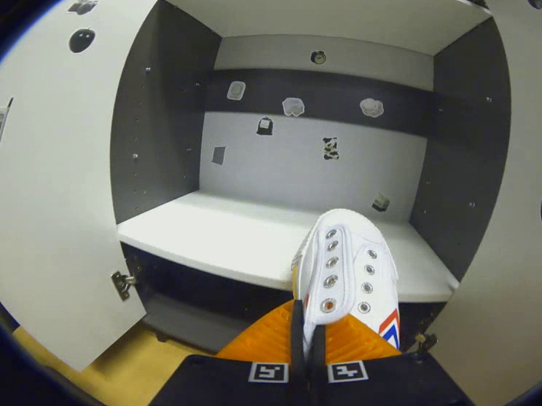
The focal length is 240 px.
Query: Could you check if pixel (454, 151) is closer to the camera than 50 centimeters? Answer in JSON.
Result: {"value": true}
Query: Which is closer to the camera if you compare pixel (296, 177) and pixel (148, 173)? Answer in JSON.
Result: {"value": "pixel (148, 173)"}
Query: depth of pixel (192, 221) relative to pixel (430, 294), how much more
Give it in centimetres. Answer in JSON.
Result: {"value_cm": 15.8}
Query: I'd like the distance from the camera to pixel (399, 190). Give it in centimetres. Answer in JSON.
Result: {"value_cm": 44.0}
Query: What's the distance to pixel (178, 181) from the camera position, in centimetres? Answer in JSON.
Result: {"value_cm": 44.7}
